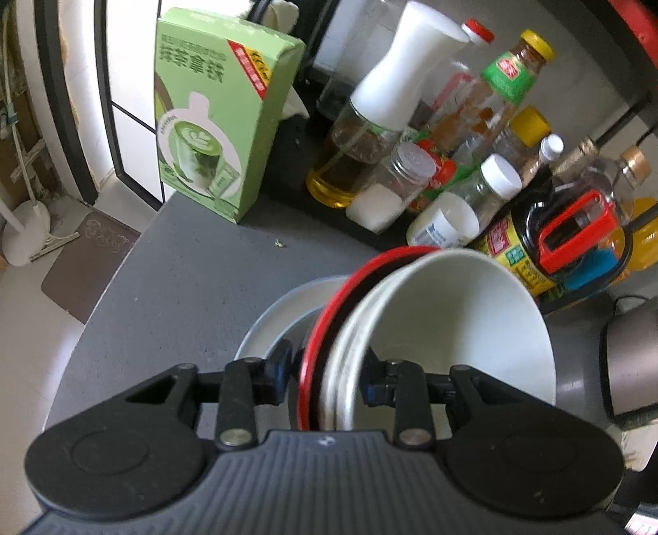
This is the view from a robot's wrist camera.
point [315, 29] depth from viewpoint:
29.6 cm
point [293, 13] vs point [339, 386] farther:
point [293, 13]
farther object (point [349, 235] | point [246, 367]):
point [349, 235]
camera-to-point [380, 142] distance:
23.7 cm
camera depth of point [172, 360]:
19.6 cm
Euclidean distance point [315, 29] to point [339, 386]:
39.8 cm
